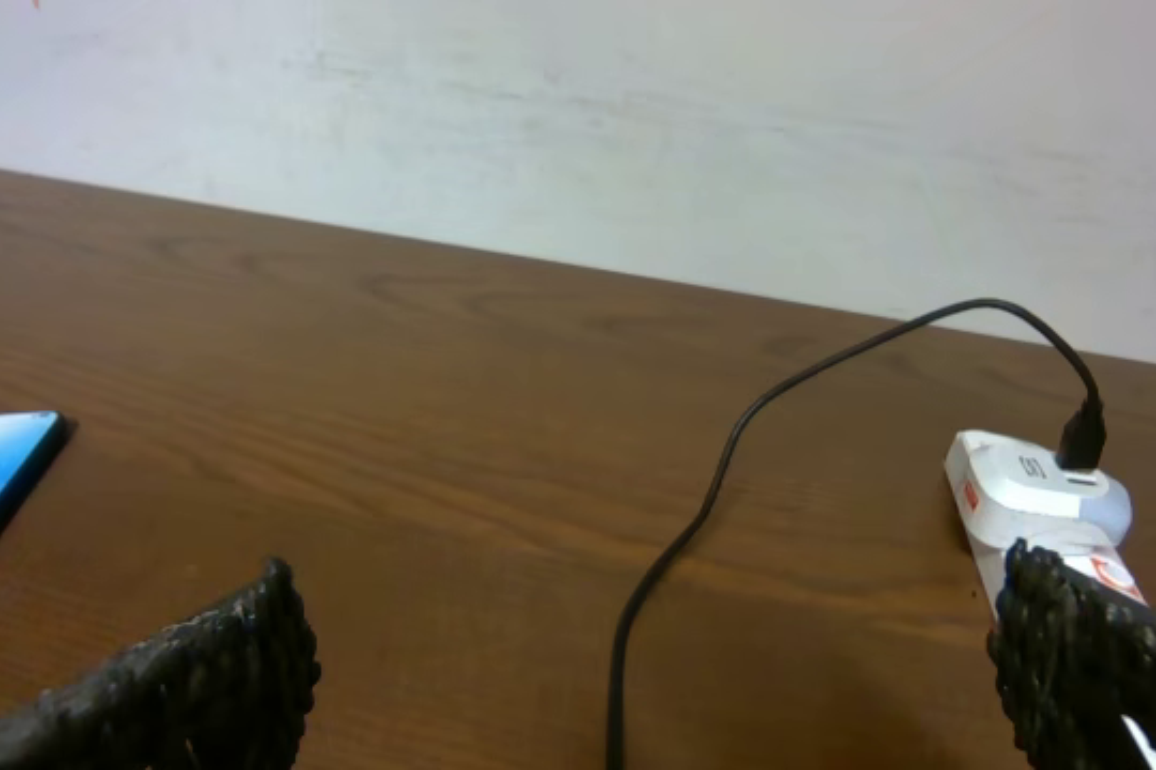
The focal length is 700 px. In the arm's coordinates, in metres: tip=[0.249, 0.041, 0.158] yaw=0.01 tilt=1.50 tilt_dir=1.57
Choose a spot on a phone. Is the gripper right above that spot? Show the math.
Phone: pixel (11, 441)
Going straight down, the gripper lands: below the picture
Gap right in the picture ≈ -0.305 m
Gap up in the picture ≈ 0.220 m
Picture right, in the arm's axes = (cos(yaw), sin(yaw)) = (cos(0.01), sin(0.01)) = (1.000, 0.010)
Picture up, in the arm's axes = (-sin(yaw), cos(yaw)) = (-0.010, 1.000)
Move = gap right × picture right + gap up × picture up = -0.305 × (1.000, 0.010) + 0.220 × (-0.010, 1.000) = (-0.307, 0.217) m
Goal = tip + move = (0.249, 0.041) + (-0.307, 0.217) = (-0.058, 0.258) m
Length of the move = √((-0.307)² + 0.217²) = 0.376 m
Lined up (within 0.02 m)? 0.376 ≥ 0.02, so no
